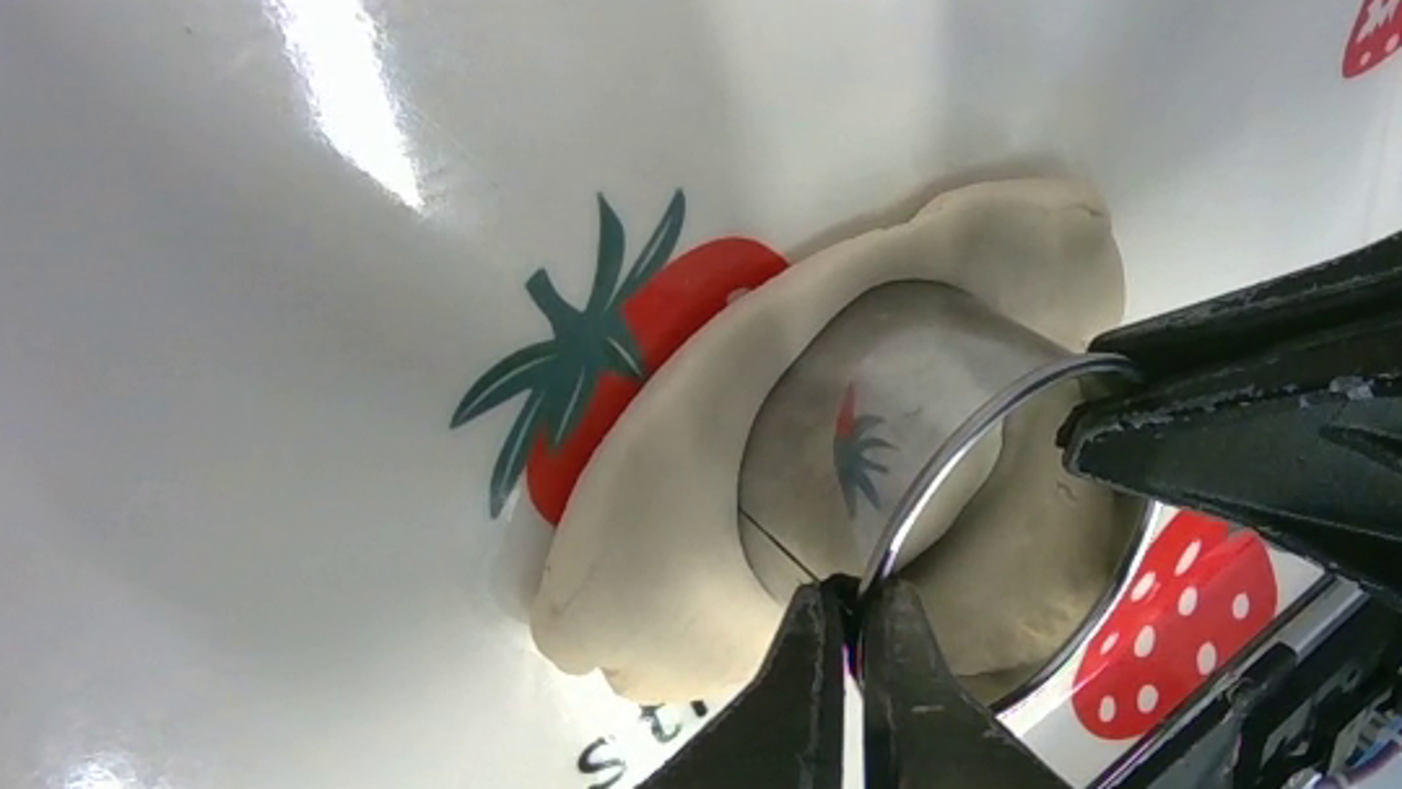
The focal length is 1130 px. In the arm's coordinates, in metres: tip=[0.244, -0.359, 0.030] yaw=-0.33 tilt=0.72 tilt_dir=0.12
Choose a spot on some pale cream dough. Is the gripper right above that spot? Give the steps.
Pale cream dough: pixel (658, 608)
Going straight down, the gripper lands at: (787, 544)
Error right in the picture ~ -0.020 m
Error up in the picture ~ -0.003 m
Picture right, in the arm's axes = (cos(yaw), sin(yaw)) = (cos(-0.33), sin(-0.33)) = (0.946, -0.324)
Picture up, in the arm's axes = (-sin(yaw), cos(yaw)) = (0.324, 0.946)
Move = error right * picture right + error up * picture up = -0.020 * (0.946, -0.324) + (-0.003) * (0.324, 0.946) = (-0.020, 0.004) m
Target = tip + move = (0.244, -0.359) + (-0.020, 0.004) = (0.224, -0.355) m
Distance to move = sqrt((-0.020)**2 + 0.004**2) = 0.02040 m
Lined up (within 0.02 m)? 0.02040 >= 0.02, so no
